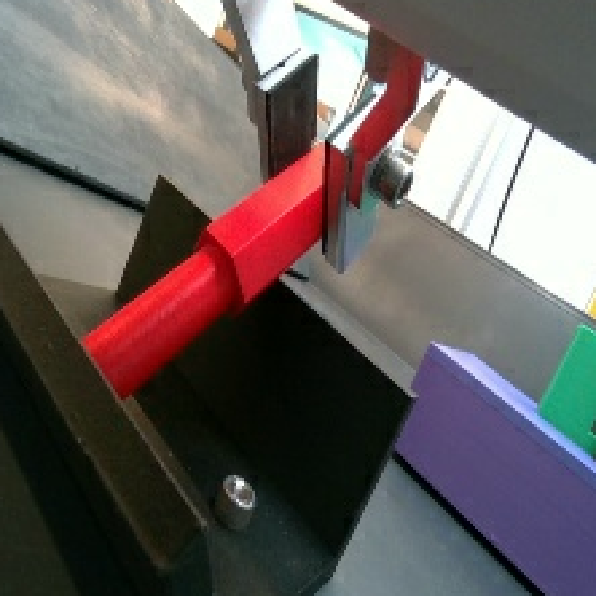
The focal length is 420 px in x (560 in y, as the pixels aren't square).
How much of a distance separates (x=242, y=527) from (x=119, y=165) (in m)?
0.283

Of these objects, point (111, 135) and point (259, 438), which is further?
point (111, 135)

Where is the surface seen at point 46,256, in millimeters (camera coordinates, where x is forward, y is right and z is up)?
(180, -109, 14)

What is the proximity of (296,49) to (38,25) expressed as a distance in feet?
0.825

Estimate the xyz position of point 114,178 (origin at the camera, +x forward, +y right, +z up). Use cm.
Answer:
(32.0, -14.1, 6.9)

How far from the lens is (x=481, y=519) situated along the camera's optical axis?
0.210 meters

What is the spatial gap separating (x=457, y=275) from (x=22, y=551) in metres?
0.519

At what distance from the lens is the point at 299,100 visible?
13.9 centimetres

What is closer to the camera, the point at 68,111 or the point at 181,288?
the point at 181,288

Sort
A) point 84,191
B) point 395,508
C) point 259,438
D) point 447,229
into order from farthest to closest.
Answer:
point 447,229, point 84,191, point 395,508, point 259,438

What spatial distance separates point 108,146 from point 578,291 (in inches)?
23.52

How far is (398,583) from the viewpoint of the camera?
141 mm

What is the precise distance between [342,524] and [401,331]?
1.460ft

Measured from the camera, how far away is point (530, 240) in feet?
2.045

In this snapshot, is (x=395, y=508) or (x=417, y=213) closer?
(x=395, y=508)

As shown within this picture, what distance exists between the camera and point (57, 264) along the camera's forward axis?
0.590ft

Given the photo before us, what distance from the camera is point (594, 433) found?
0.293m

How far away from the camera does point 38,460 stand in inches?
3.69

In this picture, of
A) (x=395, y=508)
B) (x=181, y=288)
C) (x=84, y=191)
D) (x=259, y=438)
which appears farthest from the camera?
(x=84, y=191)

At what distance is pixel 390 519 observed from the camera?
175 mm

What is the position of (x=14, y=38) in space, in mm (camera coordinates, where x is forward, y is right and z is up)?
(271, -186, 128)

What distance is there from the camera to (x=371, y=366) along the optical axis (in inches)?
4.63

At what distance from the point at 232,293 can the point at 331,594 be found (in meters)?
0.070
